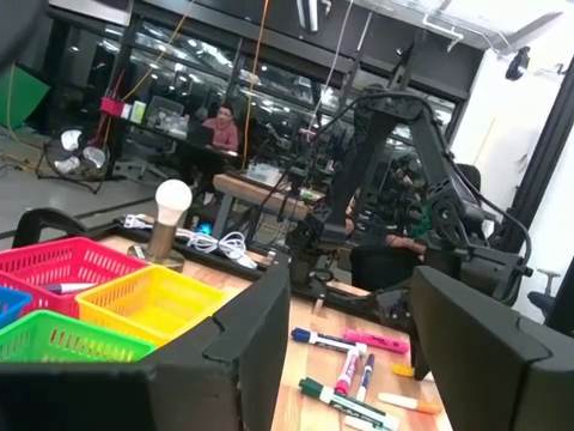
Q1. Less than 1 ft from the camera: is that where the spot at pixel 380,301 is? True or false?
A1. False

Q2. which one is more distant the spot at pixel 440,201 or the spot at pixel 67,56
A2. The spot at pixel 67,56

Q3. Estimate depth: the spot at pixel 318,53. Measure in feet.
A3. Around 13.5 ft

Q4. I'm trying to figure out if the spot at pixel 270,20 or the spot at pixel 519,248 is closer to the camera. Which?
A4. The spot at pixel 519,248

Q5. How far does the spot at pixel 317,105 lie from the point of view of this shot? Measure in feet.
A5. Around 13.7 ft

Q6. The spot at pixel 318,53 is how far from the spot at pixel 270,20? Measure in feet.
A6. Around 2.0 ft

